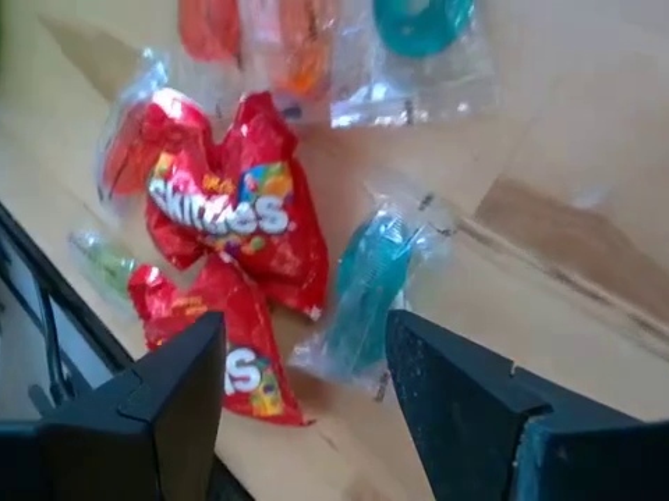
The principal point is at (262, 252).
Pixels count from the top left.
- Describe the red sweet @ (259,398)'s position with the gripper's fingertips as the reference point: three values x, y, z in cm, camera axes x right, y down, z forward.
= [-1.4, 3.0, 3.9]
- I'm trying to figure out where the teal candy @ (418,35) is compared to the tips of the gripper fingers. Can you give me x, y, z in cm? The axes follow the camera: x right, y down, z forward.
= [2.7, -7.3, 0.4]
